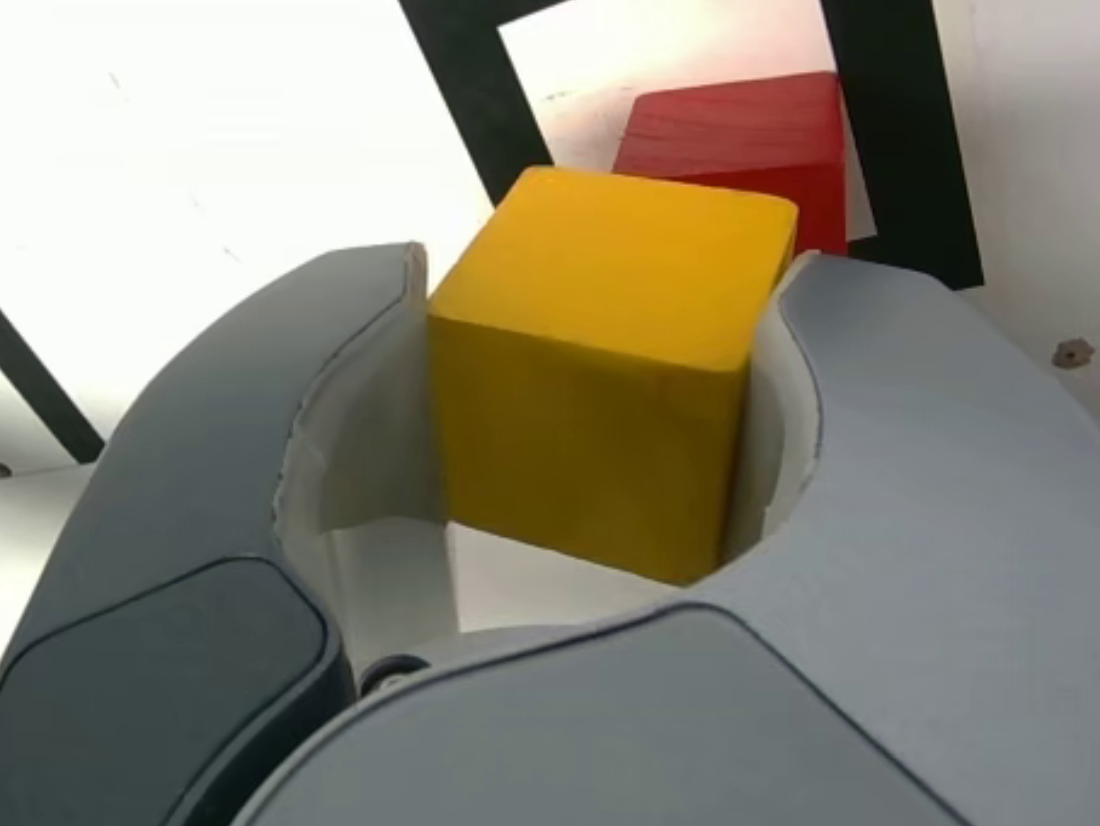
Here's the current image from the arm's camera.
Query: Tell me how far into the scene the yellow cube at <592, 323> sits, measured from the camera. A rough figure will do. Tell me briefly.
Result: The yellow cube at <592, 323> lies at roughly 10cm from the camera.
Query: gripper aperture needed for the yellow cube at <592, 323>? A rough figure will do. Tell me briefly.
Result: Side to side, the width of the yellow cube at <592, 323> is about 3cm.
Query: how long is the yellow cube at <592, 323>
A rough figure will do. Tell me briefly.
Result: Taking its longest dimension, the yellow cube at <592, 323> measures about 5cm.
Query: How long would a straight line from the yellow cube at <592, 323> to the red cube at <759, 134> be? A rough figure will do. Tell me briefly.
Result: The Euclidean distance from the yellow cube at <592, 323> to the red cube at <759, 134> measures 9cm.
